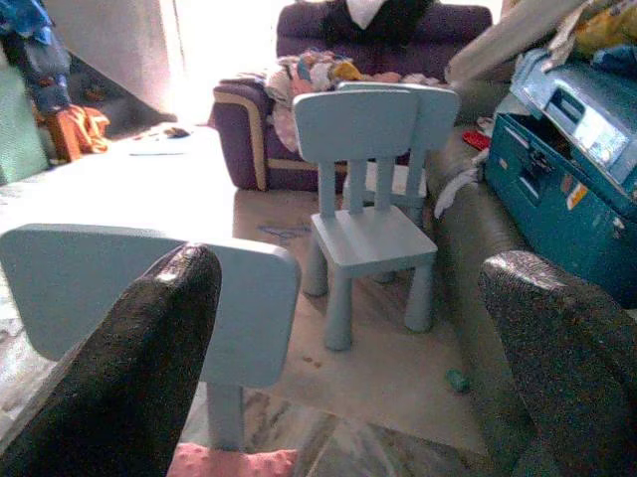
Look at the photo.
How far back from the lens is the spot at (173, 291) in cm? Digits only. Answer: 7.5
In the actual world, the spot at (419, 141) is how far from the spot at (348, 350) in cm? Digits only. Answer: 63.7
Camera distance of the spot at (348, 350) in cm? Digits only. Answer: 113.9
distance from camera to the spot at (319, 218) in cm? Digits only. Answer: 120.9
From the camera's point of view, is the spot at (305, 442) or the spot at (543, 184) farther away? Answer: spot at (305, 442)
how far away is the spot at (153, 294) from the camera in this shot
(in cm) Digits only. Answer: 7.3
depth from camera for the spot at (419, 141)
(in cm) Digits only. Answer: 119.9
